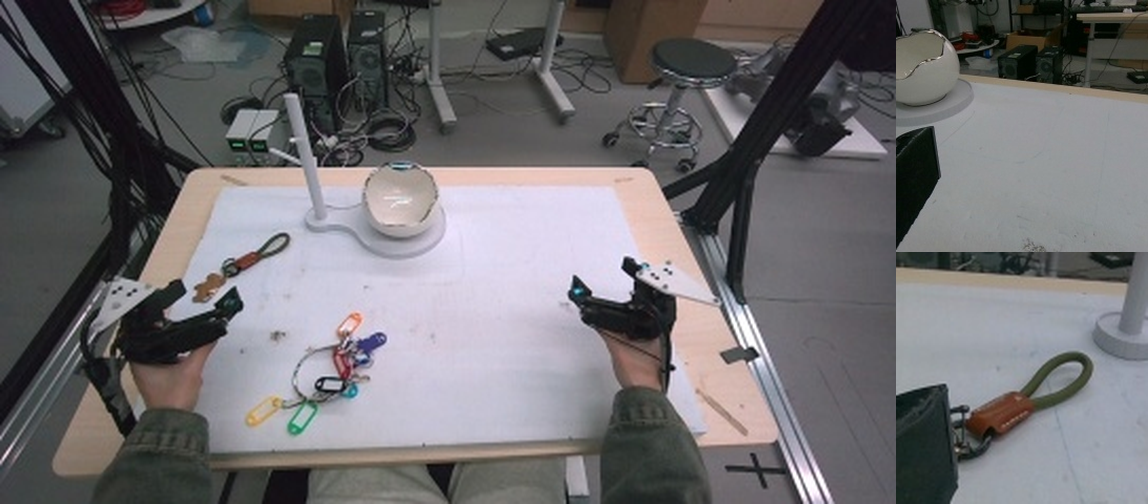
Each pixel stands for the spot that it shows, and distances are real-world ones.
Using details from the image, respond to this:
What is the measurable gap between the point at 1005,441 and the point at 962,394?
0.168 feet

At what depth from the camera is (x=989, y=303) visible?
1.301ft

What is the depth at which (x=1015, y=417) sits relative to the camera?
0.841 feet

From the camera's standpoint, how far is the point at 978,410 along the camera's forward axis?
0.256 m

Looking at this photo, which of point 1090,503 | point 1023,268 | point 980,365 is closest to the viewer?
point 1090,503

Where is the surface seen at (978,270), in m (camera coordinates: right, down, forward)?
(-0.159, -0.419, 1.713)

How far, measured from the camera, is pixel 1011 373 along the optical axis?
12.22 inches

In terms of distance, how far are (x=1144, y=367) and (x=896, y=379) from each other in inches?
7.13

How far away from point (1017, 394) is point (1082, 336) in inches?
4.57

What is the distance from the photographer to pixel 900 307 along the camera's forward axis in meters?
0.375

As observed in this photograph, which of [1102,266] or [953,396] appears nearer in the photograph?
[953,396]

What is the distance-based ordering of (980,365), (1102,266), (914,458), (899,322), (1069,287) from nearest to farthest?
1. (914,458)
2. (980,365)
3. (899,322)
4. (1069,287)
5. (1102,266)

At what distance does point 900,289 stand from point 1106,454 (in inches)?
9.82

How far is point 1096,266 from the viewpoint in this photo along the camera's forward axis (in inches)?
89.44

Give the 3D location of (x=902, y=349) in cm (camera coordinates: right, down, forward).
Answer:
(-8.2, -2.0, 32.4)

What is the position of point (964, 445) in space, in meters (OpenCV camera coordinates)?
(-0.030, 0.036, 0.241)

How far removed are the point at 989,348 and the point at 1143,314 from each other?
126 millimetres

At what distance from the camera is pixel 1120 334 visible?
0.340 meters

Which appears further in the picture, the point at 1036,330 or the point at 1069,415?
the point at 1036,330

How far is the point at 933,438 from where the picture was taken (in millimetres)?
87

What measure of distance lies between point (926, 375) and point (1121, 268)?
7.097 feet

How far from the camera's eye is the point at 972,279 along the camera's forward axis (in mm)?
478

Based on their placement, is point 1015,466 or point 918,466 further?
point 1015,466
